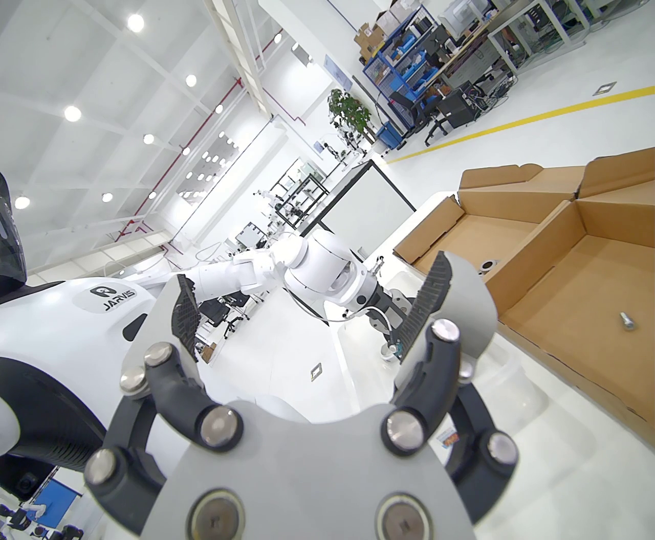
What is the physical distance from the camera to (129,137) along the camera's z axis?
4027mm

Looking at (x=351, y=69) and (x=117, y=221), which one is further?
(x=117, y=221)

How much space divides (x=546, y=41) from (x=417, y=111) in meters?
1.760

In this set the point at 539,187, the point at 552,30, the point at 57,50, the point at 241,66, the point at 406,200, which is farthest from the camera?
the point at 241,66

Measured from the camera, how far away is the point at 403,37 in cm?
337.5

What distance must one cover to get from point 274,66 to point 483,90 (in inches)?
175.35

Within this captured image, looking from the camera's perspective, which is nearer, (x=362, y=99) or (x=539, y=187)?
(x=539, y=187)

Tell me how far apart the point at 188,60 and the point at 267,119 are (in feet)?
6.892

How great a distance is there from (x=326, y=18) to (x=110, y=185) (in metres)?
4.635

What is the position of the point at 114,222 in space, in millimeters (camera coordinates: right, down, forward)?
(-4299, -876, 5172)

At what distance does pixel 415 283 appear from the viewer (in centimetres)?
59.4

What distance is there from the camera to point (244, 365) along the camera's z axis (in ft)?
11.029

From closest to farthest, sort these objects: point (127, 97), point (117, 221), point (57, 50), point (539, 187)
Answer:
point (539, 187) < point (57, 50) < point (127, 97) < point (117, 221)

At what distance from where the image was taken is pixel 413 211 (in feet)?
3.878

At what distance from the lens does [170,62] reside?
11.829 ft

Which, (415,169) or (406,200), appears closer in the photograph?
(406,200)

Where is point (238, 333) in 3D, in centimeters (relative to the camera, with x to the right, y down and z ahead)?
(-145.9, 131.8, 461.8)

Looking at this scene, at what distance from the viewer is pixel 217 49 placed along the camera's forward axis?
4.173 metres

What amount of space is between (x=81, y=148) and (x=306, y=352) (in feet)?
14.157

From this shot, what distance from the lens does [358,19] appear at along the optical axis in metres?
3.560

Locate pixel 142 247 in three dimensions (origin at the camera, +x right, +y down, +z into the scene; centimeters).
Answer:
(-401.7, -36.4, 565.1)

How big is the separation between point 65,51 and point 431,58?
177.69 inches

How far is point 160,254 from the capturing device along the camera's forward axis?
5798 millimetres
